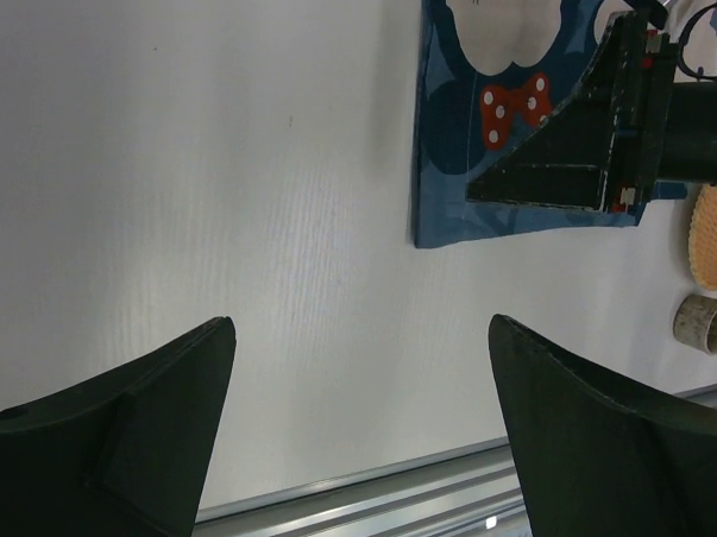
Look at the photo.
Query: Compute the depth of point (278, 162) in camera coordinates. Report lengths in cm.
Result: I'd say 29.5cm.
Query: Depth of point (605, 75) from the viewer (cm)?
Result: Depth: 24.0cm.
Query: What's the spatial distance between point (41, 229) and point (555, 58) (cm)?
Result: 39.6cm
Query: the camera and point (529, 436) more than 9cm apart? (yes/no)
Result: yes
